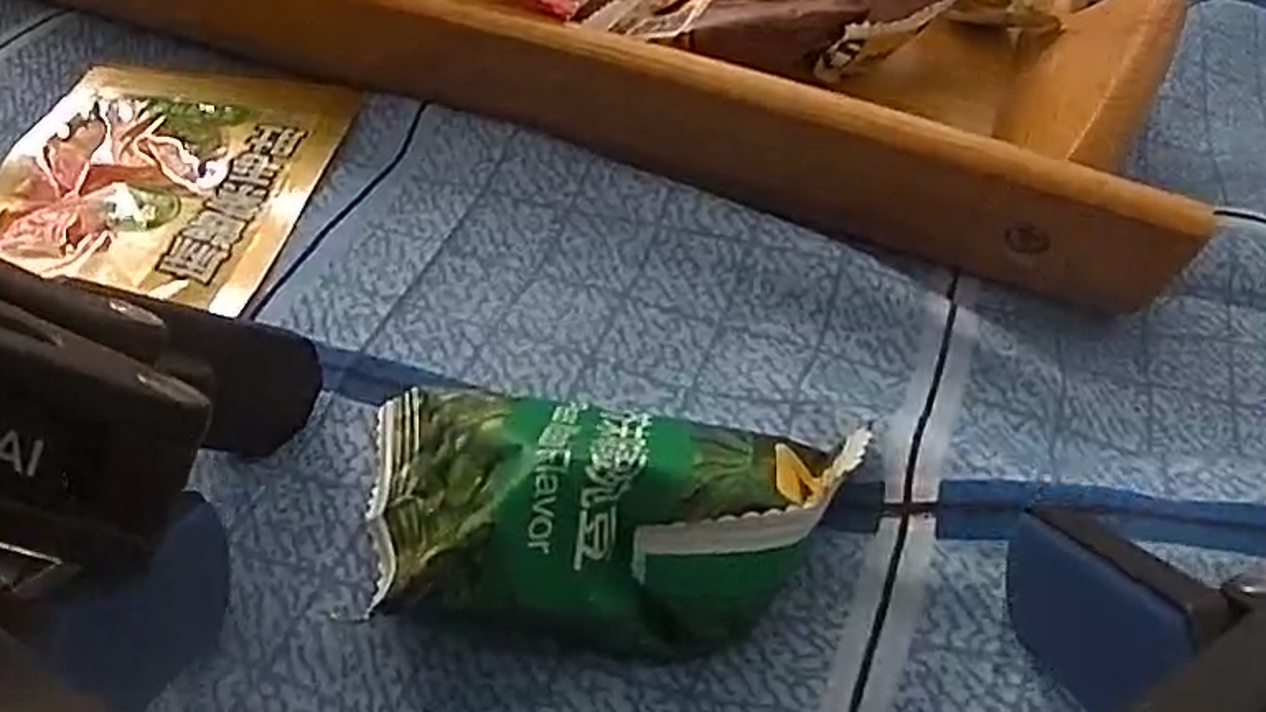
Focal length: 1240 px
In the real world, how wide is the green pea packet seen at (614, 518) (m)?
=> 0.031 metres
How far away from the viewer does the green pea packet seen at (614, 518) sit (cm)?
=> 14.4 centimetres
